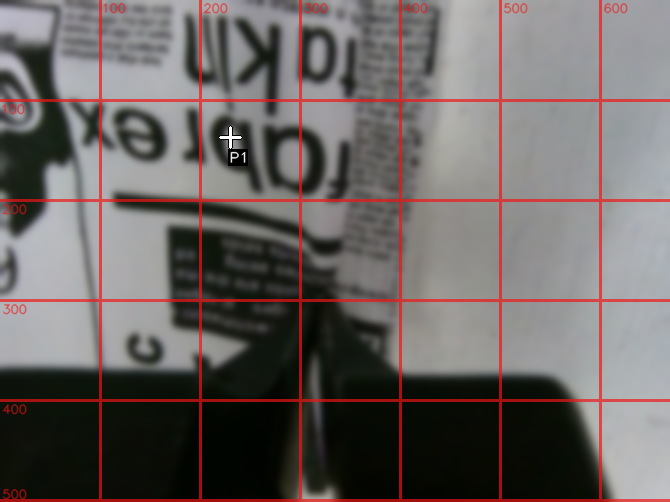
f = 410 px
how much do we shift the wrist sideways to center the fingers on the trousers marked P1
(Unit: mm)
left 29 mm
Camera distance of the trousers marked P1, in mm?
136 mm
